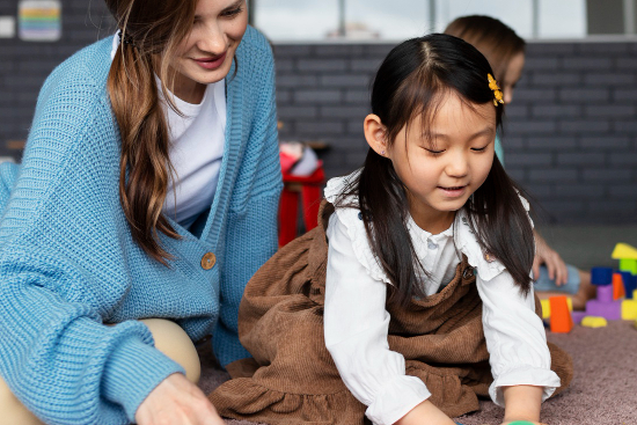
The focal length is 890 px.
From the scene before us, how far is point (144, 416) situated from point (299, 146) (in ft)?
6.52

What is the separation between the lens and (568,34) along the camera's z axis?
15.4ft

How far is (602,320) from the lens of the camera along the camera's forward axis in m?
2.12

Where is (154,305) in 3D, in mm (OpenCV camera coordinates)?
(-251, 143, 1404)

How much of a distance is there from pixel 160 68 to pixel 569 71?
12.3ft

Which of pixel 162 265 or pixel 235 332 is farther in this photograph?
pixel 235 332

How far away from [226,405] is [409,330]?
31 centimetres

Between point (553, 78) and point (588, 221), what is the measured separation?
801mm

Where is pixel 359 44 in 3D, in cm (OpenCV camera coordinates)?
(23, -92, 485)

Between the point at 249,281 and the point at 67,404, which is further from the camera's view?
the point at 249,281

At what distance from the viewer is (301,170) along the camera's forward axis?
292cm

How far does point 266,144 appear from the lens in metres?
1.65

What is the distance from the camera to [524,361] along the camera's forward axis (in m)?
1.27

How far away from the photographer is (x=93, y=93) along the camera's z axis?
51.2 inches

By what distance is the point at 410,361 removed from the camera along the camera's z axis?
1.42m

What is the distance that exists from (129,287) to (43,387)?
0.79ft

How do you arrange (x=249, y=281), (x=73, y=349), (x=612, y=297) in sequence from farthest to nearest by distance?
(x=612, y=297), (x=249, y=281), (x=73, y=349)

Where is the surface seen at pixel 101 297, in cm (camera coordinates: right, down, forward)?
(-29, 11, 125)

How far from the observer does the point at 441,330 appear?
146 cm

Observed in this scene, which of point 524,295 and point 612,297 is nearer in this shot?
point 524,295

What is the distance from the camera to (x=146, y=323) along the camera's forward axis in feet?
4.53

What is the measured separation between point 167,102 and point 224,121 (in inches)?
6.3

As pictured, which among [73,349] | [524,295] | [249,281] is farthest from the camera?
[249,281]
